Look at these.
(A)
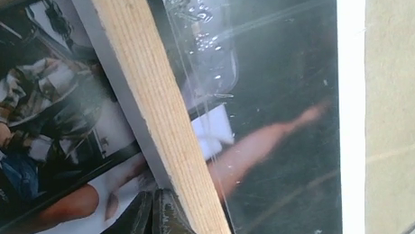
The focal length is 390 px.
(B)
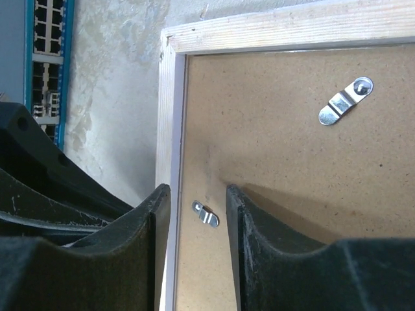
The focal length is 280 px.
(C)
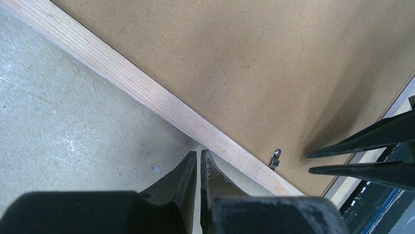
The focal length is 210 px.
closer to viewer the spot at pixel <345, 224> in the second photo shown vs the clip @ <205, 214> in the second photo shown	The spot at pixel <345, 224> in the second photo shown
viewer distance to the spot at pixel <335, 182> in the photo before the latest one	11.8 centimeters
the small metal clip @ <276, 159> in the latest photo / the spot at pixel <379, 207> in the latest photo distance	21.3 centimeters
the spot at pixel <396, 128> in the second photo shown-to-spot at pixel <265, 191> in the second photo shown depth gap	3.8 centimeters
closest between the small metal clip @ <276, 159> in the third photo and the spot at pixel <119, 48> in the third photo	The spot at pixel <119, 48> in the third photo
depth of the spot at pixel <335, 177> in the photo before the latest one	11.8 centimeters
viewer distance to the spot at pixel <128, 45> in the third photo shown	11.7 centimeters
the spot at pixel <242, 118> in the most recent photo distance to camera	15.8 centimeters
